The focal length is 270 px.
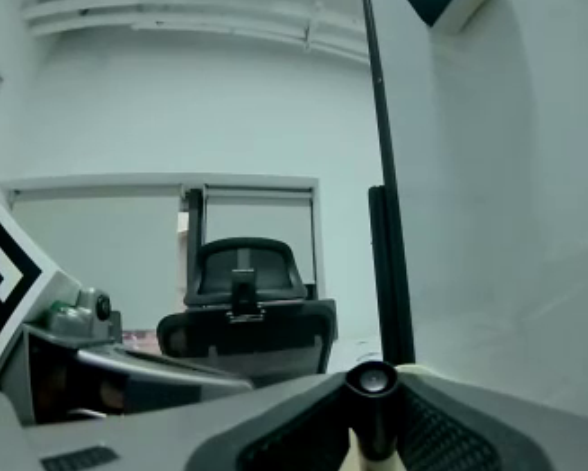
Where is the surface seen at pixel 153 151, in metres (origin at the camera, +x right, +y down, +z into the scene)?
(-0.940, -0.540, 1.772)

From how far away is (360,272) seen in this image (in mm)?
1871

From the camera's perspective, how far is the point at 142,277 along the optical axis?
1767 mm

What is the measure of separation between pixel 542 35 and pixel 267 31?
216.7cm

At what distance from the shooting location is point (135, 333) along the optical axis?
1.708 metres

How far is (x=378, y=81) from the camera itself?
26.1 centimetres

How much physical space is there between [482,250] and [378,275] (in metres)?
0.123

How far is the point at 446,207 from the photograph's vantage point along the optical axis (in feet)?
0.524

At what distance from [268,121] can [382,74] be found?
5.903ft

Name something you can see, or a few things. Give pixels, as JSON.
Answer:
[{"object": "whiteboard marker", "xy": [373, 453]}]

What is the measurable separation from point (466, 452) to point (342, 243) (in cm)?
185.7

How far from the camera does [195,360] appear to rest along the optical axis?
0.800 meters

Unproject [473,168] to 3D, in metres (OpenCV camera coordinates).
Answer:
(0.102, -0.041, 0.133)

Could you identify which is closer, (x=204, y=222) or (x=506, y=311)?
(x=506, y=311)

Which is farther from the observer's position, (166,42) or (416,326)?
(166,42)

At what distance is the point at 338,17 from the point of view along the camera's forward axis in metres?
1.659

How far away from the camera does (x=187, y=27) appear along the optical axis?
168.9 centimetres

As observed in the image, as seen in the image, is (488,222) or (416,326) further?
(416,326)
